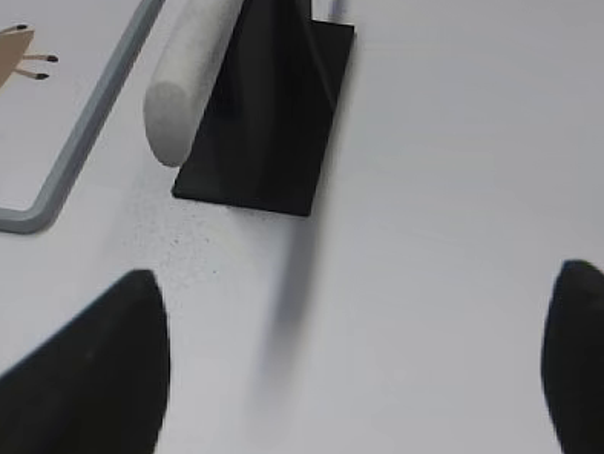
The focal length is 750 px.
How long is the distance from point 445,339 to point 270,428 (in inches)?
3.67

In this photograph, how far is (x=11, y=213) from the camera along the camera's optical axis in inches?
16.07

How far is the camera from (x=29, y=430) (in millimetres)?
81

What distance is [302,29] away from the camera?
401 mm

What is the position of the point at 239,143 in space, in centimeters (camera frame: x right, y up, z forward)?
(-3.1, 4.1, 37.2)

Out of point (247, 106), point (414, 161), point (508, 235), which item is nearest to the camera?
point (247, 106)

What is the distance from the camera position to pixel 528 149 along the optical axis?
0.434 metres

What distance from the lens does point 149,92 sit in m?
0.270

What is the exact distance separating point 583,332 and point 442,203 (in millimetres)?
315

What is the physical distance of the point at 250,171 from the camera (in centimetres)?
39.3

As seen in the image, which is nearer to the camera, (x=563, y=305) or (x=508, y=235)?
(x=563, y=305)

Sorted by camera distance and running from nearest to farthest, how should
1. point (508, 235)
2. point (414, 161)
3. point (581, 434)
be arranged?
point (581, 434) → point (508, 235) → point (414, 161)

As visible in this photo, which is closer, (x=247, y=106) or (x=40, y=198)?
(x=247, y=106)

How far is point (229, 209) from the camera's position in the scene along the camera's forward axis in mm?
418

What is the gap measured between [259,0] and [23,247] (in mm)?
179

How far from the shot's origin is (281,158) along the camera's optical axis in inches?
17.00

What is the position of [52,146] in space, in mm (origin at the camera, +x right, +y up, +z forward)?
(-139, 46, 437)

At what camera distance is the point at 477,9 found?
1.649 ft

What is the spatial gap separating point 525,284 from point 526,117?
4.62 inches

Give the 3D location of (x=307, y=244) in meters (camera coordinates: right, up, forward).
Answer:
(0.003, -0.009, 0.404)

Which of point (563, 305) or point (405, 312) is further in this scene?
point (405, 312)

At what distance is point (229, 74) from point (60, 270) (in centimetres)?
14.3

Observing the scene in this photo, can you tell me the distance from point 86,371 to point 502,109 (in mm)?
399
